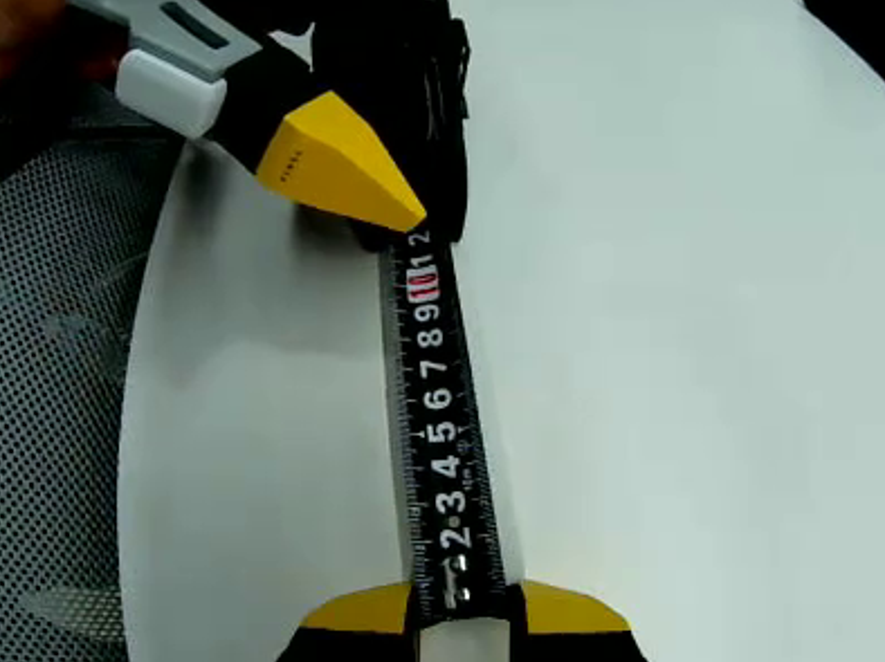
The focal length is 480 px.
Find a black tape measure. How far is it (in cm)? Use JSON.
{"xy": [457, 575], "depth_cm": 10.5}
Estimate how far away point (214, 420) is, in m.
0.150
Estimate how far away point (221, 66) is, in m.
0.103
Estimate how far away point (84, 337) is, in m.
0.162
